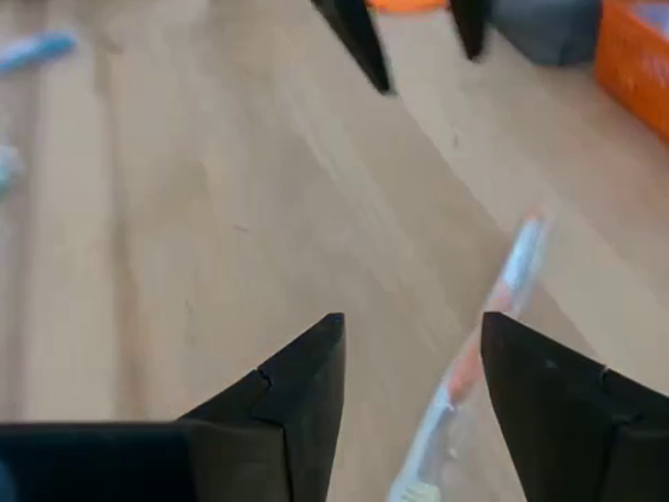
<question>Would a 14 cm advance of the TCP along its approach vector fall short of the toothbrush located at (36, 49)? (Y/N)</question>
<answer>Y</answer>
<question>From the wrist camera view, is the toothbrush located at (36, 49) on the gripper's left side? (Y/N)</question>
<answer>Y</answer>
